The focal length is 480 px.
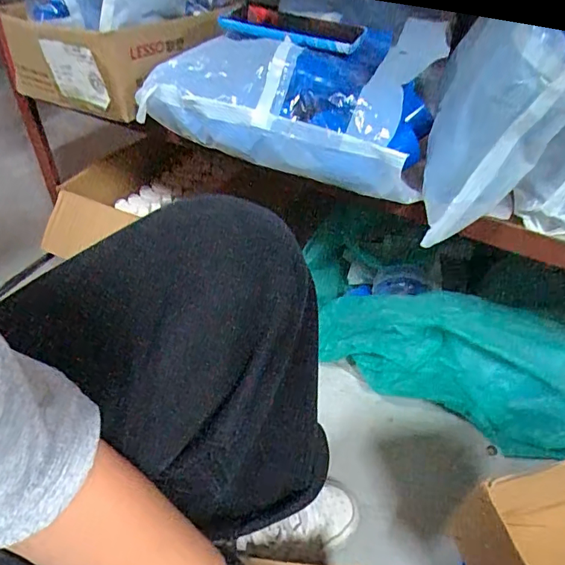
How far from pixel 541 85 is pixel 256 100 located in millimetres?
244

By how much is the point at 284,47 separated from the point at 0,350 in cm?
36.7

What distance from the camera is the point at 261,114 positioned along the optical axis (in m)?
0.470

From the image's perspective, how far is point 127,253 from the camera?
29.6 cm

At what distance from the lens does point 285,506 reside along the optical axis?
1.362ft

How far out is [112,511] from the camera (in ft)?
0.764

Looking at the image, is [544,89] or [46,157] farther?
[46,157]

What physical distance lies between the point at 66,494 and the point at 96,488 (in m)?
0.022

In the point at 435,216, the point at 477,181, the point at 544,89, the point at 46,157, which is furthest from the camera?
the point at 46,157

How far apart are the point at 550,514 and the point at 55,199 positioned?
0.787 metres

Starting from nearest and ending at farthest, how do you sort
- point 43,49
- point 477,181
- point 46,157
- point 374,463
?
point 477,181
point 43,49
point 374,463
point 46,157

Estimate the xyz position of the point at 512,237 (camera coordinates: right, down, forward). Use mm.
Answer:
(225, -45, 470)

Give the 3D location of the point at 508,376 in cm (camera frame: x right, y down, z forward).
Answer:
(30.1, 12.6, 64.2)

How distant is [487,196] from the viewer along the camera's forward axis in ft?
1.437

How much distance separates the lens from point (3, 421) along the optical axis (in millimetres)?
194

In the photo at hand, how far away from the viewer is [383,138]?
460 millimetres

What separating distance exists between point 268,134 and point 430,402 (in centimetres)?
43.2

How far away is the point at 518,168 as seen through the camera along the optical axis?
1.368ft

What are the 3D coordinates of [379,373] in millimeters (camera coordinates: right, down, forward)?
(141, 131, 695)

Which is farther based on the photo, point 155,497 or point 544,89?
point 544,89

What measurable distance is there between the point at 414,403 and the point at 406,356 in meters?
0.071

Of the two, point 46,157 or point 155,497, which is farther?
point 46,157

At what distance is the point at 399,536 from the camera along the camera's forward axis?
56.0 cm
